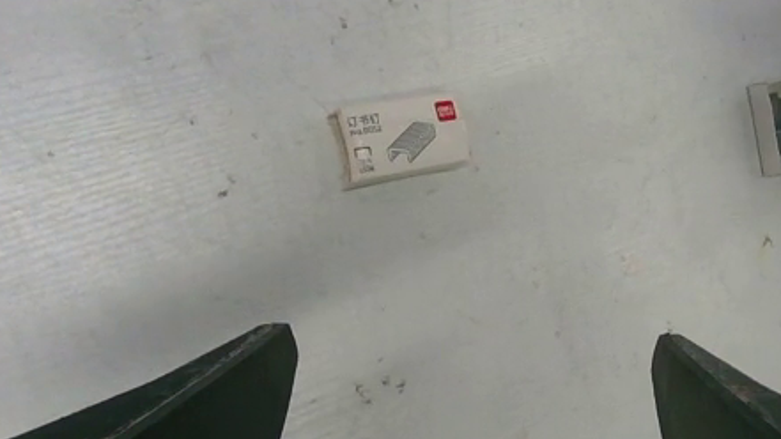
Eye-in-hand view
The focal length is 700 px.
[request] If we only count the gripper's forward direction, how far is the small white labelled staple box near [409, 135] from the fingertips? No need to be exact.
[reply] About 14 centimetres, forward only.
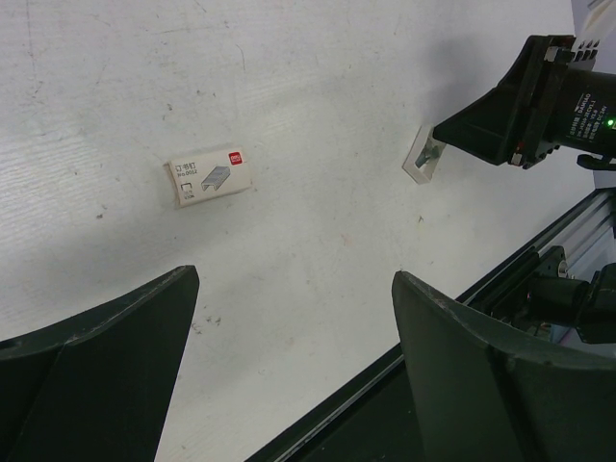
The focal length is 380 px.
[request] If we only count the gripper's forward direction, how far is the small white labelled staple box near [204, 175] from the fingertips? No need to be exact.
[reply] About 11 centimetres, forward only.
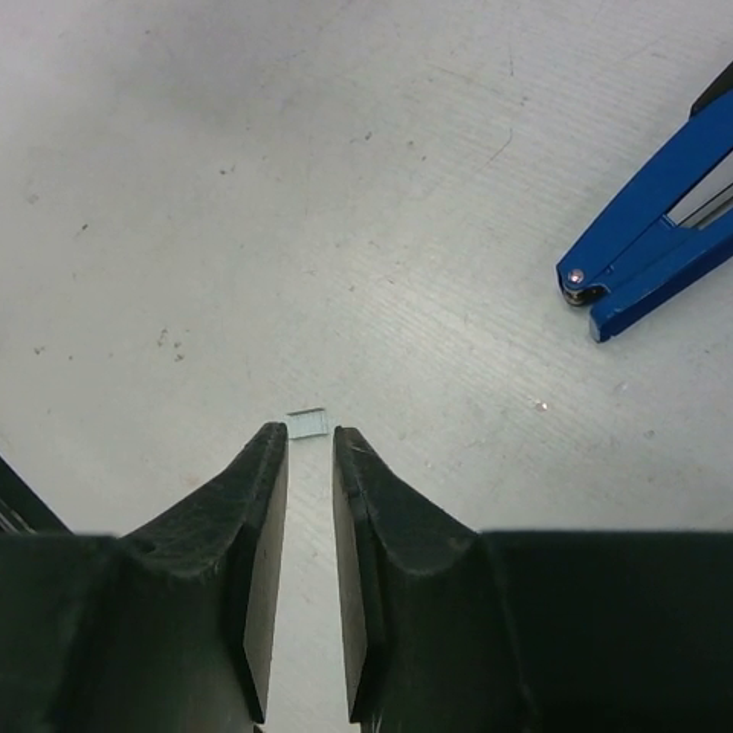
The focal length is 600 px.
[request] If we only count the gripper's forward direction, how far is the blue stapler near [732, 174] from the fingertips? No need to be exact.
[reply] About 12 centimetres, forward only.
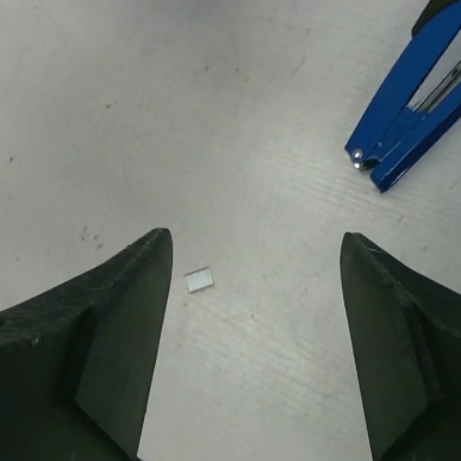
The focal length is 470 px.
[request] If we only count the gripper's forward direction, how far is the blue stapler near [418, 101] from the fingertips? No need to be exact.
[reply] About 13 centimetres, forward only.
